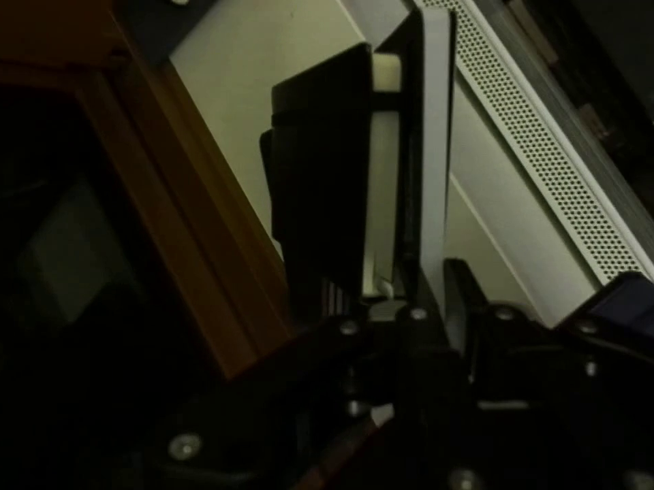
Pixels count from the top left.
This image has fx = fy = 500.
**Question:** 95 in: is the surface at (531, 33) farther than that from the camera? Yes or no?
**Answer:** No

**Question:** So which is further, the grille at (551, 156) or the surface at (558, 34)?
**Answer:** surface at (558, 34)

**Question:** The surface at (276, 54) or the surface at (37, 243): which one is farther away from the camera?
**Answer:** surface at (37, 243)

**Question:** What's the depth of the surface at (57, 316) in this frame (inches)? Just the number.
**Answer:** 20.8

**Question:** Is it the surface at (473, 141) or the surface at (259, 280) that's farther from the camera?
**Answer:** surface at (473, 141)

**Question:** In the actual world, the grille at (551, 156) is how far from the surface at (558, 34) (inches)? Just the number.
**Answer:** 33.2

